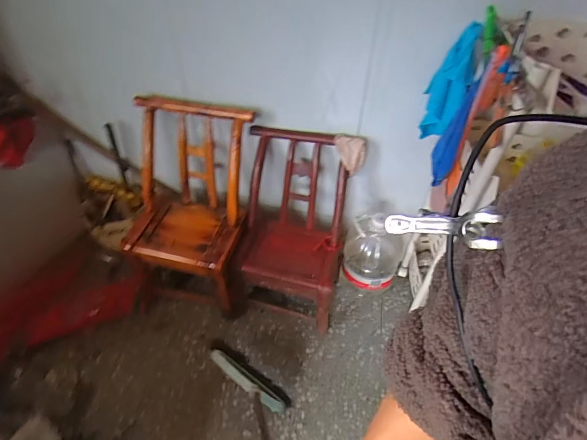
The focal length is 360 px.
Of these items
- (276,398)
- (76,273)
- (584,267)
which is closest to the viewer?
(584,267)

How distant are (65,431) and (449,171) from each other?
4.775 ft

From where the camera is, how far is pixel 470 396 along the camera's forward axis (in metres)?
0.279

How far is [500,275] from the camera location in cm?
21.1

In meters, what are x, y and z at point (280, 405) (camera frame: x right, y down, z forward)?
(-0.038, 0.548, 1.058)

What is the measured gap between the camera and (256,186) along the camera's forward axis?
50.69 inches

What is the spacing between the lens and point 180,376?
1.296 meters

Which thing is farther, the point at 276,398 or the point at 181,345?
the point at 181,345

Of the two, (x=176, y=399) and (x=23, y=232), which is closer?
(x=176, y=399)

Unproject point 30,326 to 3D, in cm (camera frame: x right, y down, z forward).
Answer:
(-108.3, 43.9, 147.5)

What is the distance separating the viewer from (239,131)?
1160 mm

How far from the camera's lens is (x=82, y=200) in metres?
1.587

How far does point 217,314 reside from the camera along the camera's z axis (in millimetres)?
1467

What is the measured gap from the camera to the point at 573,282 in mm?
161

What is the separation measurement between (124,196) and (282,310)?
2.611 ft

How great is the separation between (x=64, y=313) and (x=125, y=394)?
523 mm

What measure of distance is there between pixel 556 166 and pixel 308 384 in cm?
126.2

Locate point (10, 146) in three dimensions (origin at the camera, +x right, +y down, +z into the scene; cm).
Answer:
(-95.0, -24.6, 120.3)

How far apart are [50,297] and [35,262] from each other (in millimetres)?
161

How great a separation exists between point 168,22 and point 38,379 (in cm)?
137.1

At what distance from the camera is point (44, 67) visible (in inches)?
50.46

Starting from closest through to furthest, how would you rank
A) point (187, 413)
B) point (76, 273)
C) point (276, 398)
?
point (276, 398), point (187, 413), point (76, 273)

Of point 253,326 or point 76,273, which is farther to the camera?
point 76,273
